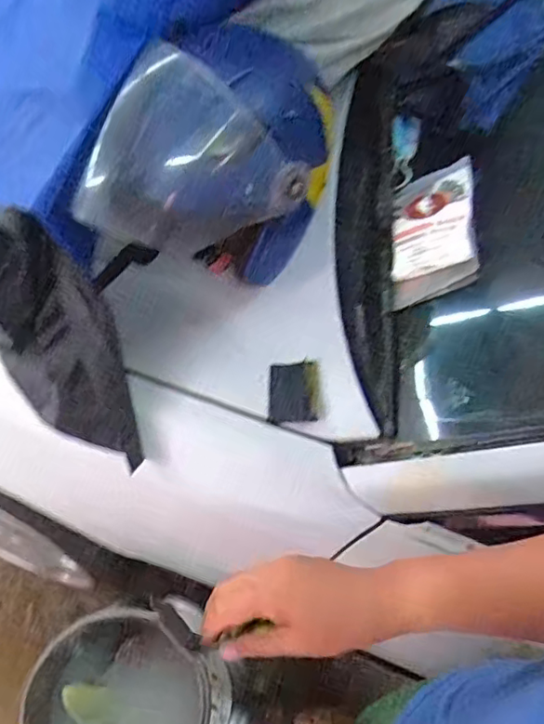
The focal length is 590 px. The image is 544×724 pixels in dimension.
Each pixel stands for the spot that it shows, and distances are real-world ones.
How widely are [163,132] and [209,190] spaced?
0.076 m

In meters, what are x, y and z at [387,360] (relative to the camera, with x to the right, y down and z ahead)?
(0.134, 0.001, 0.691)

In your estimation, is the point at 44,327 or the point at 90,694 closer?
the point at 44,327

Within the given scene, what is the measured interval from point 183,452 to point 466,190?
452 millimetres

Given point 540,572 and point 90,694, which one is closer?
point 540,572

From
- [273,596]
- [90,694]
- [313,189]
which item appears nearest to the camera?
[273,596]

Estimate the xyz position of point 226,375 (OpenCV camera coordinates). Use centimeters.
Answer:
(-5.6, 2.0, 71.9)

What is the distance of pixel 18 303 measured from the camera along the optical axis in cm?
62.8

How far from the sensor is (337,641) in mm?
412

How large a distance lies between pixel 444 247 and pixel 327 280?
0.139 meters

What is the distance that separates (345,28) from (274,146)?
304mm

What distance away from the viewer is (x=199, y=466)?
66.9 centimetres

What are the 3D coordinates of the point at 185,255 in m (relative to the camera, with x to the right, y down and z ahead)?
(-0.106, -0.127, 0.743)

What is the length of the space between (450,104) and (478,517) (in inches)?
21.48

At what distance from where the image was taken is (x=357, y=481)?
633mm

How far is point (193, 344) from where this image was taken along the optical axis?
0.733 metres

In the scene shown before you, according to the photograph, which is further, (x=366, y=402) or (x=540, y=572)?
(x=366, y=402)

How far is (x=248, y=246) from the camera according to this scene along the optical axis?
69.7 centimetres

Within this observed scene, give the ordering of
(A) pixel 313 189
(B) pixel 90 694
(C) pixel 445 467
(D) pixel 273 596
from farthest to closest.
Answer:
(B) pixel 90 694
(A) pixel 313 189
(C) pixel 445 467
(D) pixel 273 596

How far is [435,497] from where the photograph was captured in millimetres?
604

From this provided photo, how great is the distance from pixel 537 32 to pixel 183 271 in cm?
48.4

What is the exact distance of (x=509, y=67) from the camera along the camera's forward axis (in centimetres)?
76.8

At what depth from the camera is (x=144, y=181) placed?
67.9 cm
